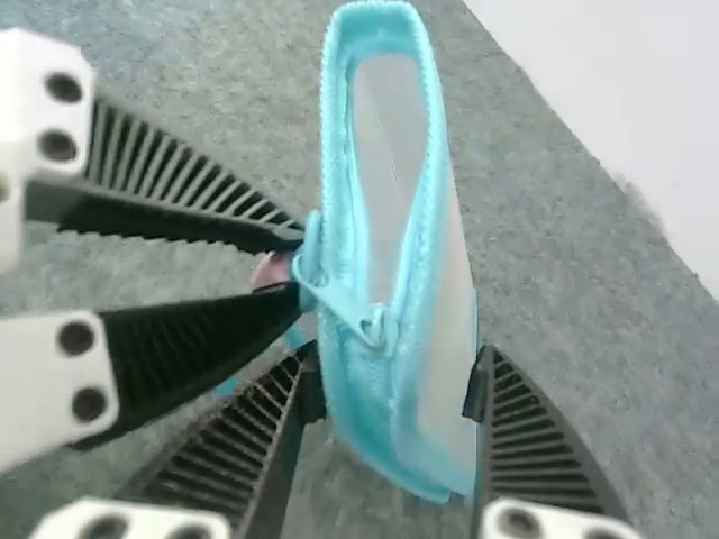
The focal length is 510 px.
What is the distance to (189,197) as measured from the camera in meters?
0.11

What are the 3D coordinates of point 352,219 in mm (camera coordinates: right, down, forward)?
(-4, -12, 120)

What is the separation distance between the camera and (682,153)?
401 mm

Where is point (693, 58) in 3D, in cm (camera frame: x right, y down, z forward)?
(23.4, -15.3, 36.6)

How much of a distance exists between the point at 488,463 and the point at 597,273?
0.35m

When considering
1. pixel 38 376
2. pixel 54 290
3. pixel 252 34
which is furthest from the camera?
pixel 252 34

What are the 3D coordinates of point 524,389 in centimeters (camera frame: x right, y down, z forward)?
(3.1, 2.4, 10.4)

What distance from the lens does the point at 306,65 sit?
381mm

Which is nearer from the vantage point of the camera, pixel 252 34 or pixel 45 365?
pixel 45 365

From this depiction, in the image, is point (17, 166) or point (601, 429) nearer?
point (17, 166)

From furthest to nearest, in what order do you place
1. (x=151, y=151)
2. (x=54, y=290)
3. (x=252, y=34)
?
(x=252, y=34) > (x=54, y=290) > (x=151, y=151)

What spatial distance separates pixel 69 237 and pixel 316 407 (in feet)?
0.74

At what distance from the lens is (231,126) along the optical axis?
334mm

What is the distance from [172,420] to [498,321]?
0.687 ft

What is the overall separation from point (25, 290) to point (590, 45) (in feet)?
1.44

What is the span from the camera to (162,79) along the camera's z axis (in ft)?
1.10

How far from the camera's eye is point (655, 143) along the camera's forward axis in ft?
1.35

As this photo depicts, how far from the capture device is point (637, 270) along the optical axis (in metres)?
0.41

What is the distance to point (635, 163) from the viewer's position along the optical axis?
42.8 cm

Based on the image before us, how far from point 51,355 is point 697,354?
17.24 inches

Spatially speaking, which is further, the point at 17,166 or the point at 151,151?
the point at 151,151

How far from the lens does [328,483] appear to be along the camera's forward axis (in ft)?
0.85

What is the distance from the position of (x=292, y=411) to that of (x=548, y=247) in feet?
1.05
